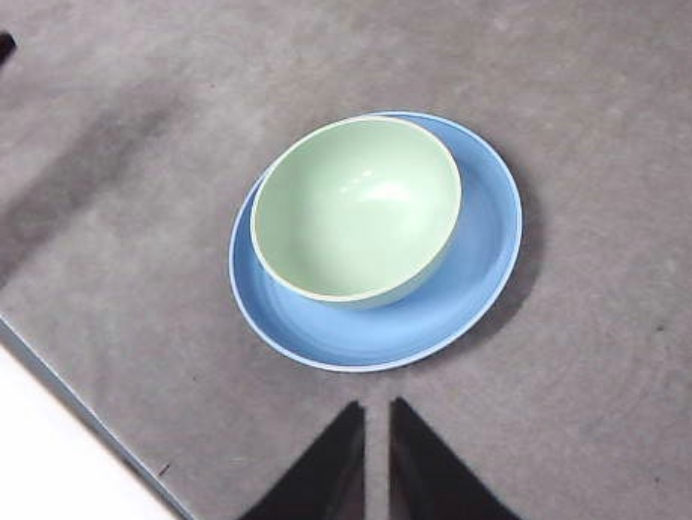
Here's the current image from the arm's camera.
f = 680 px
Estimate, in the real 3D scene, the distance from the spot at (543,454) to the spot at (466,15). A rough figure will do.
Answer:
360 mm
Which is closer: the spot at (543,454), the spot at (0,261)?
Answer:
The spot at (543,454)
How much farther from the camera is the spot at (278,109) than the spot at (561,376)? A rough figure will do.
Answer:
171 mm
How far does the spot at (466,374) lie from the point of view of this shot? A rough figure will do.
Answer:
411 mm
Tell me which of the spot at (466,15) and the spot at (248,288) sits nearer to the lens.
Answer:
The spot at (248,288)
